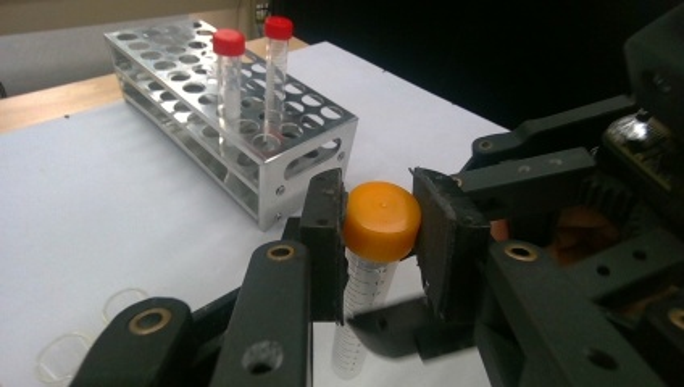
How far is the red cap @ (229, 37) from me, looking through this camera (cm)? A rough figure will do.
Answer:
~23 centimeters
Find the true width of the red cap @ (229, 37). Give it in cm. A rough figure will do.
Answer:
~2 centimeters
